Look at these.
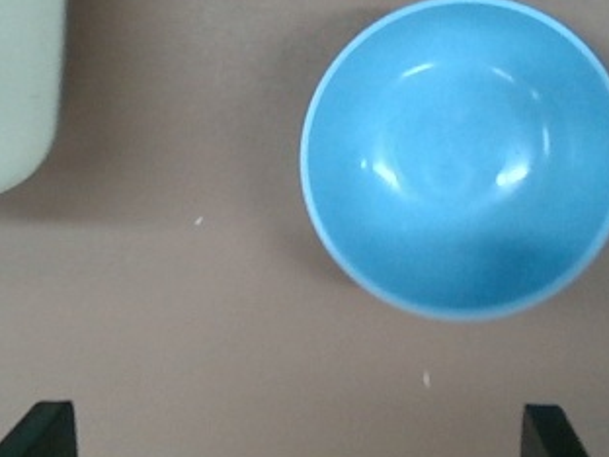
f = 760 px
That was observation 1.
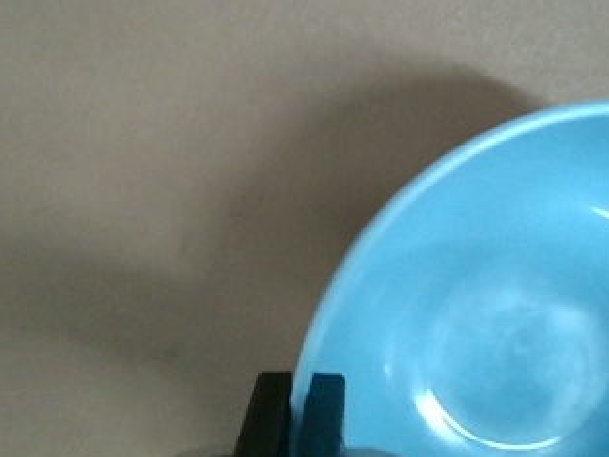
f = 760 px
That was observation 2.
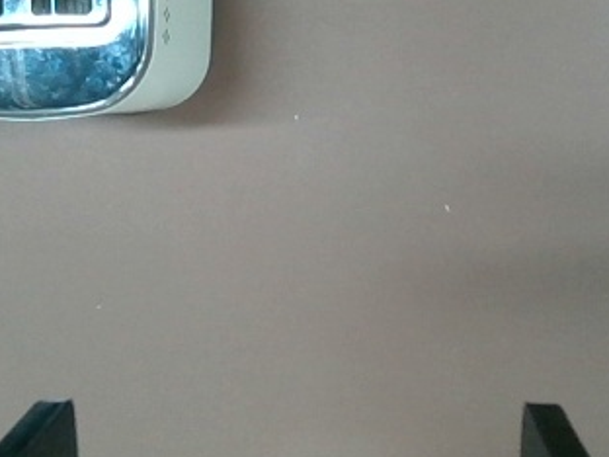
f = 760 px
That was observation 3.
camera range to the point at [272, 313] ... 62.6 centimeters
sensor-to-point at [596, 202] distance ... 58.6 centimeters
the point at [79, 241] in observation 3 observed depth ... 63.1 centimeters
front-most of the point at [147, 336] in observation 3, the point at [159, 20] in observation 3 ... the point at [159, 20] in observation 3
